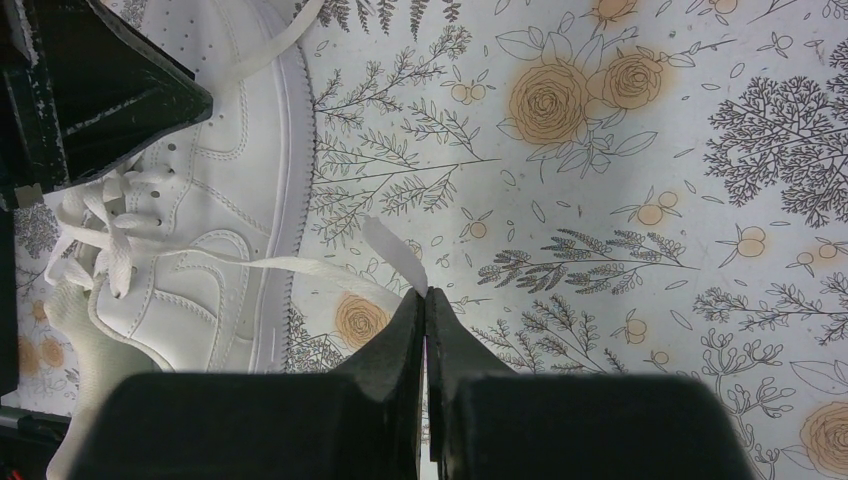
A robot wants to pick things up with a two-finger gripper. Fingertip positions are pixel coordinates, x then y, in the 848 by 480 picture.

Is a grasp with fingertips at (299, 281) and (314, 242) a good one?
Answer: Yes

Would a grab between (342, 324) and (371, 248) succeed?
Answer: No

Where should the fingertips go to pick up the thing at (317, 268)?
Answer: [[283, 250], [340, 280]]

